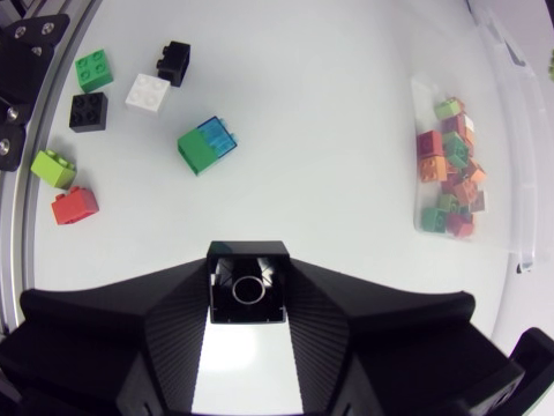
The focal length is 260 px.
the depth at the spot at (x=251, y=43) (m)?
0.243 m
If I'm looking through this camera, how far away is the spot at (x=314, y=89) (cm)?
26.6 cm
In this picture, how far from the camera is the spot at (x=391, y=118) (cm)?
30.5 cm
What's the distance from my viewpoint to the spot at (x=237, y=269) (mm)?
94 mm
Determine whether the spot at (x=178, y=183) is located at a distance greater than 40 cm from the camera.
Nope
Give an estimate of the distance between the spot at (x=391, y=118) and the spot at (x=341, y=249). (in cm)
18.1 cm
